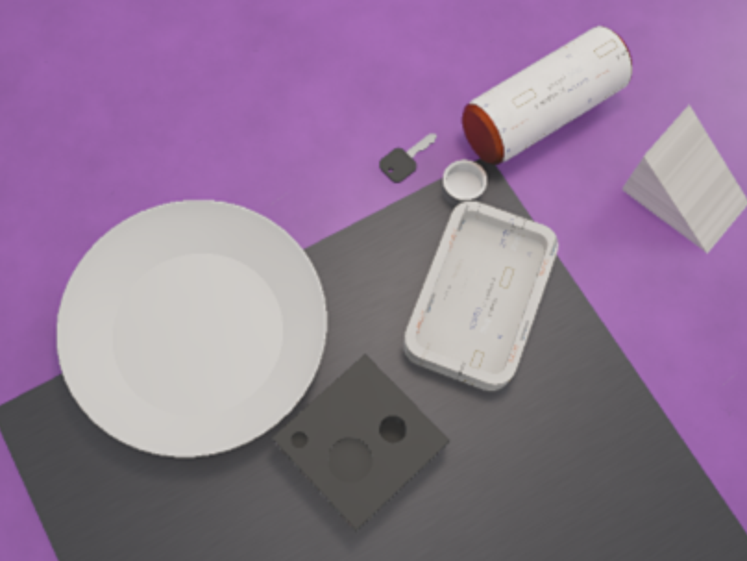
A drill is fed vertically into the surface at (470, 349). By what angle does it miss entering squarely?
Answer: Roughly 0°
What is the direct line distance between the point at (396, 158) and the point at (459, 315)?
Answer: Roughly 0.144 m
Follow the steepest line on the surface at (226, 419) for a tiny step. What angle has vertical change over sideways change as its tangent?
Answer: Roughly 31°
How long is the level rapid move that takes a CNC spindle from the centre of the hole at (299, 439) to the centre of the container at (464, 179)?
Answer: Roughly 0.243 m
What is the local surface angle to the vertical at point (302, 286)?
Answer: Roughly 53°
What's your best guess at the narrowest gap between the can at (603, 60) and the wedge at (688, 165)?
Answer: Roughly 0.050 m
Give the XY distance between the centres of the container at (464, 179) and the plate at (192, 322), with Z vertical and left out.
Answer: Roughly 0.239 m
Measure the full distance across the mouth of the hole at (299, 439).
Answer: Roughly 0.012 m
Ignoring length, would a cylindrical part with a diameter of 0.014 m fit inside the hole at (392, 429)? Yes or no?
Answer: Yes
